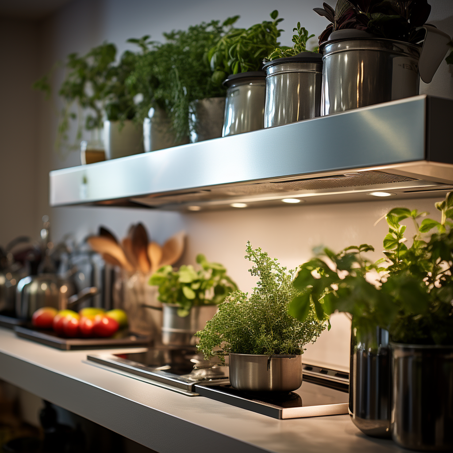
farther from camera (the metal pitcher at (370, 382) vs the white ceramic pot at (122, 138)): the white ceramic pot
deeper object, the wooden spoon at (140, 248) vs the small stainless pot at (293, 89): the wooden spoon
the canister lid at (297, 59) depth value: 1.74 m
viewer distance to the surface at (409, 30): 1.66 m
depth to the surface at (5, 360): 2.30 m
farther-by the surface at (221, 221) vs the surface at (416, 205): 0.63 m
